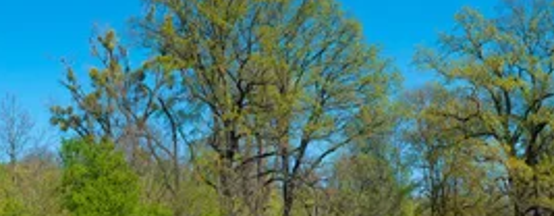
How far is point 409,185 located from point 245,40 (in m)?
17.7

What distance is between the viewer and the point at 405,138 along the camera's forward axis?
179 ft

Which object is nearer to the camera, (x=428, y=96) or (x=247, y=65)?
(x=247, y=65)

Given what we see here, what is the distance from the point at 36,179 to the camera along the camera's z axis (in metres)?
52.0

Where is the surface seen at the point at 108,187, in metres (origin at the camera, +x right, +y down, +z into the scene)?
(-6.99, 3.33, 36.94)

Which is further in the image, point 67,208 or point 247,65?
point 247,65

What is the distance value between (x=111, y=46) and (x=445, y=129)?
18.5m

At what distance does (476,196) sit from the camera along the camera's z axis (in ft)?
159

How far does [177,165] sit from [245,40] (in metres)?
7.59

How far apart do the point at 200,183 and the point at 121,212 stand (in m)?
9.19

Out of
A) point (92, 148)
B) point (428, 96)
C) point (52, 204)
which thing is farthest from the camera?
point (428, 96)

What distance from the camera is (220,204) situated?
43964 millimetres

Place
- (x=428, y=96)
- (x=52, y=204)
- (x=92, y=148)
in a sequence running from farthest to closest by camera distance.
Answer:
(x=428, y=96), (x=52, y=204), (x=92, y=148)

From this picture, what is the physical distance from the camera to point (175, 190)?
1803 inches

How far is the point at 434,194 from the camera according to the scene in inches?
2247

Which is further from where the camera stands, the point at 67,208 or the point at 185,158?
the point at 185,158

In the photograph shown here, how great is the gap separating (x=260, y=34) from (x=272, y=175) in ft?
29.0

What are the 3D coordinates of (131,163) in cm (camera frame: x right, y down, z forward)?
(-766, 290, 4692)

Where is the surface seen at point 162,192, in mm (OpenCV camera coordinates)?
(-5917, 4358, 46262)

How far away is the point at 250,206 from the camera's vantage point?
47.2 m

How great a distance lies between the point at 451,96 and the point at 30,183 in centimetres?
2430

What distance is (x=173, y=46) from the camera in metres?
47.1

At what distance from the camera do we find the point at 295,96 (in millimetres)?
47217
